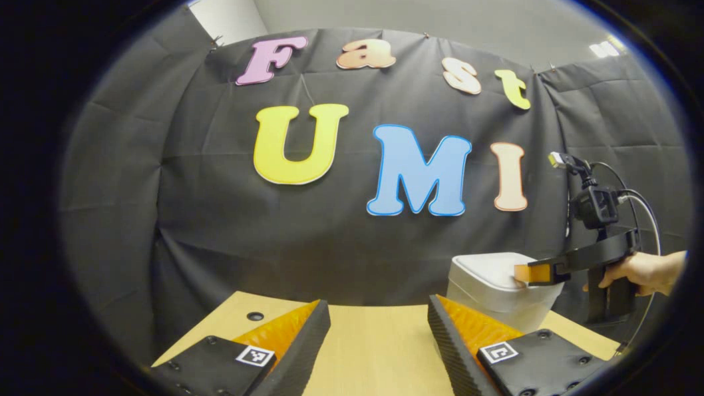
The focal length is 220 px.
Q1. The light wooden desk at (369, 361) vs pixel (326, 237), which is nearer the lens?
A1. light wooden desk at (369, 361)

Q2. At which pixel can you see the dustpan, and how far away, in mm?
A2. Dustpan not found

